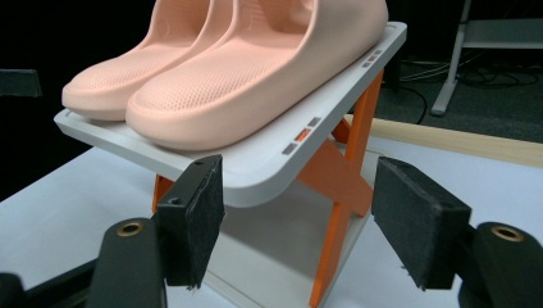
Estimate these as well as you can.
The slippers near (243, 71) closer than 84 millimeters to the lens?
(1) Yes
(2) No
2
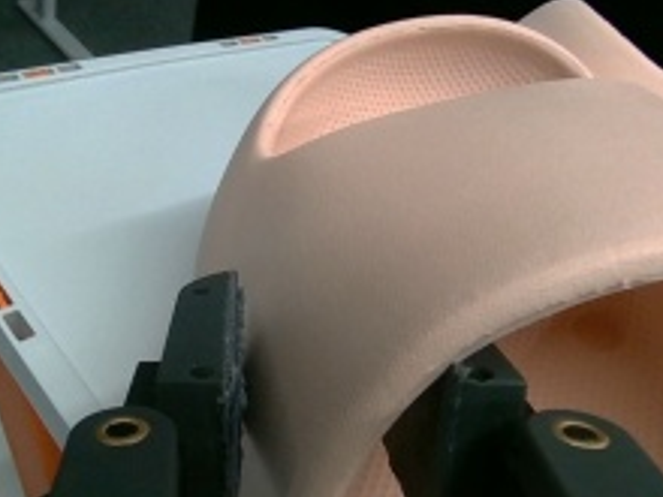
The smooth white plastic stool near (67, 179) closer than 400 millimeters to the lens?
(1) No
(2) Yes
2
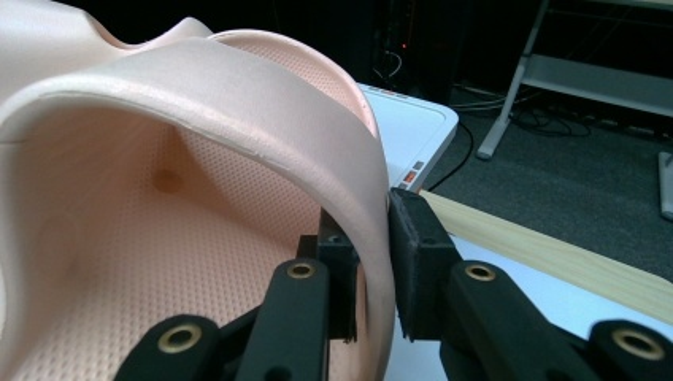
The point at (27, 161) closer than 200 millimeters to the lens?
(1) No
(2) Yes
2
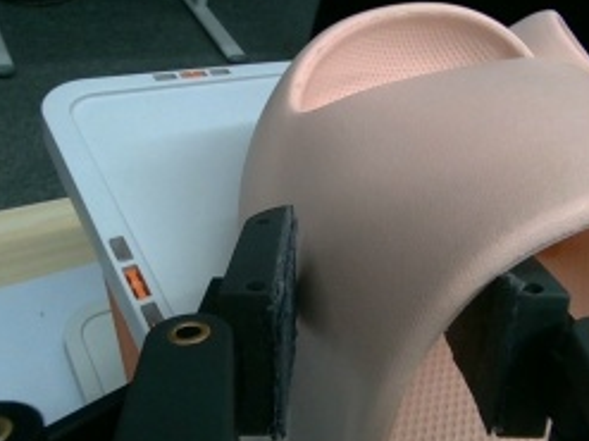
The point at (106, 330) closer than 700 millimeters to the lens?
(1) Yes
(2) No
1
